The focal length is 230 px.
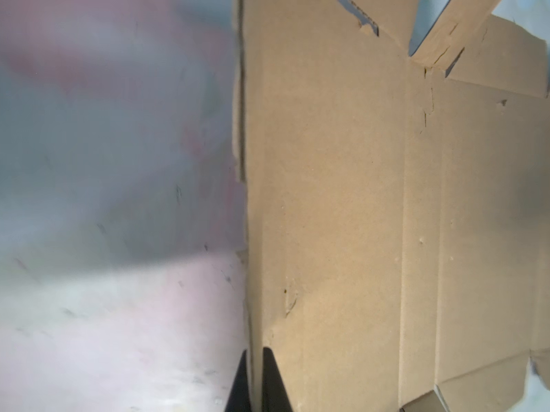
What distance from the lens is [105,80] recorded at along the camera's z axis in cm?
13.3

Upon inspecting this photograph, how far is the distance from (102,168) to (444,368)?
323 mm

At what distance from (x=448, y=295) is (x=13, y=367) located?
0.325 m

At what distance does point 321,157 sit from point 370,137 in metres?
0.055

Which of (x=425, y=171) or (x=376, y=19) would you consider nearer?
(x=376, y=19)

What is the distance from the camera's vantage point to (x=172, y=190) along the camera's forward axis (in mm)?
144

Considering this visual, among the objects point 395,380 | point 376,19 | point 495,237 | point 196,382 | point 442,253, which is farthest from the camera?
point 495,237

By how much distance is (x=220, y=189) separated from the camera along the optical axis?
0.509 feet

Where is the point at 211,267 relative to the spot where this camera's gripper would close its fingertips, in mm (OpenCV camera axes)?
(-34, -19, 61)

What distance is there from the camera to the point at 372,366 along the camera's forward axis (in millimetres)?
178

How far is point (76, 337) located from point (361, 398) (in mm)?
203

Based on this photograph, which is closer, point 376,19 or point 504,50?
point 376,19

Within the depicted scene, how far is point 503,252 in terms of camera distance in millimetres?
256

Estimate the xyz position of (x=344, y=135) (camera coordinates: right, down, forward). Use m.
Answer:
(0.044, -0.042, 0.158)

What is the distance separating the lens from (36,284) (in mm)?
115

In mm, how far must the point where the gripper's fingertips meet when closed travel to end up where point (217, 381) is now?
87

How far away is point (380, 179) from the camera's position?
18.2 cm

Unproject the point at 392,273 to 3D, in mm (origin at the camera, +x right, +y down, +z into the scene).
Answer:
(93, 51, 190)

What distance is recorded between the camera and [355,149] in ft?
0.541

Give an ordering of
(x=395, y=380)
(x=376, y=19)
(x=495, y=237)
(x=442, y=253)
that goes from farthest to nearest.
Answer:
(x=495, y=237)
(x=442, y=253)
(x=395, y=380)
(x=376, y=19)

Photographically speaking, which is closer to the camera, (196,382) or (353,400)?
(196,382)

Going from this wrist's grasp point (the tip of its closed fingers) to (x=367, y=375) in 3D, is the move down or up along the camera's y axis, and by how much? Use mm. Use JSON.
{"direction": "down", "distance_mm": 64}

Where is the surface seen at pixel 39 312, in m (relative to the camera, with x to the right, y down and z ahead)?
(-0.133, 0.056, 0.115)

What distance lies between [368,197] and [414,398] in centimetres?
17.8

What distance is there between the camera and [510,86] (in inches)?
10.21

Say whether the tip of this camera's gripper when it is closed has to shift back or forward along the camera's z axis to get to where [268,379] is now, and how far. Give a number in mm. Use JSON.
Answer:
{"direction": "back", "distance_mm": 18}

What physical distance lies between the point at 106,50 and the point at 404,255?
0.246 meters
